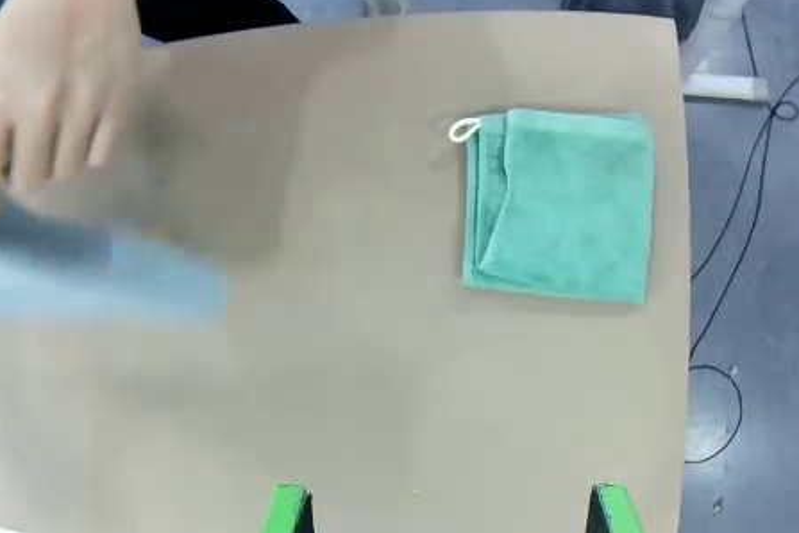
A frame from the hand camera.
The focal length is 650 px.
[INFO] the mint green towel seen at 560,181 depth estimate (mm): 587
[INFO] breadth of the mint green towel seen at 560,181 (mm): 176
